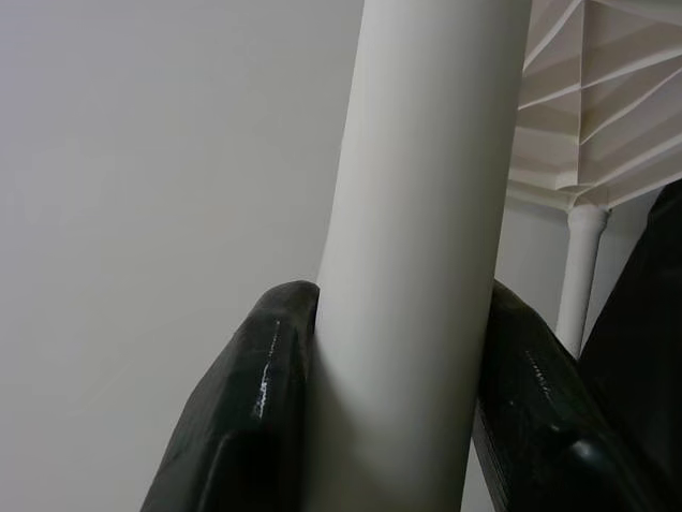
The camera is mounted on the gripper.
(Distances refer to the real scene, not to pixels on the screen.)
Question: What's the spatial distance between the point at (383, 415) and the point at (386, 410)?
Answer: 0.1 cm

Question: So how far is the point at (503, 304) from the point at (479, 380)?
Answer: 1.4 cm

Question: The point at (382, 142) from the point at (476, 391), distance?
Answer: 4.5 cm

